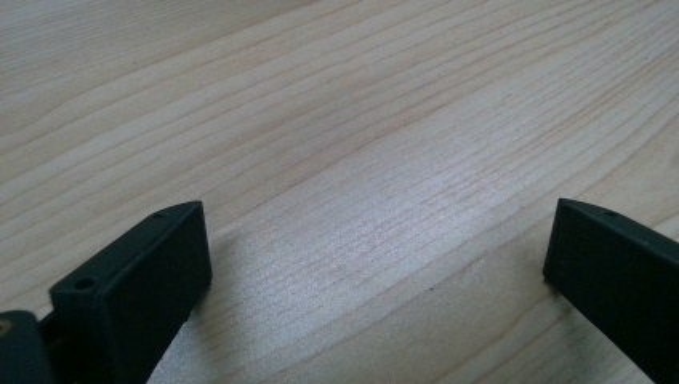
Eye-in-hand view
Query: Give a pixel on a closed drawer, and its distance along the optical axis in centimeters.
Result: not in frame
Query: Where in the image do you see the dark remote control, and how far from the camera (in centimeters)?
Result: not in view
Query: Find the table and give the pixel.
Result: (361, 120)
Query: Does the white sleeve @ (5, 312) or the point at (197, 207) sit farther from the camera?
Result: no white sleeve visible
